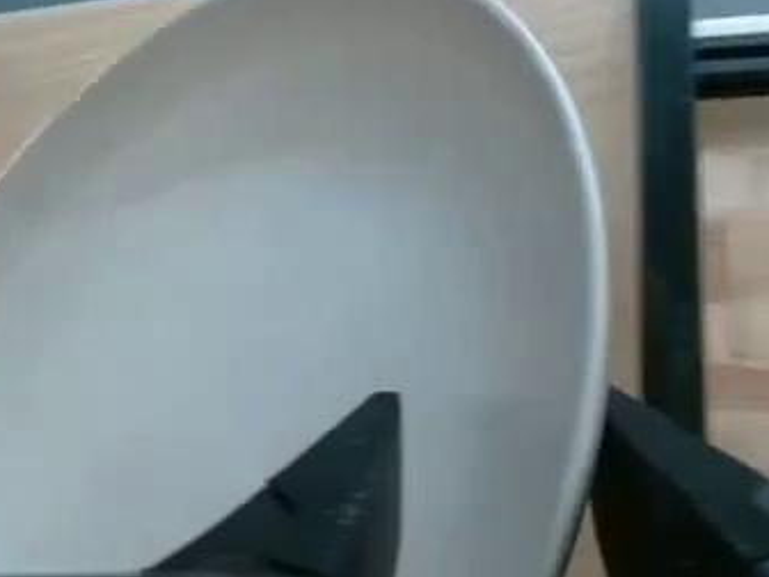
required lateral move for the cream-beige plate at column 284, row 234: left
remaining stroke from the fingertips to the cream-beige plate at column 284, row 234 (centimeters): 7.1
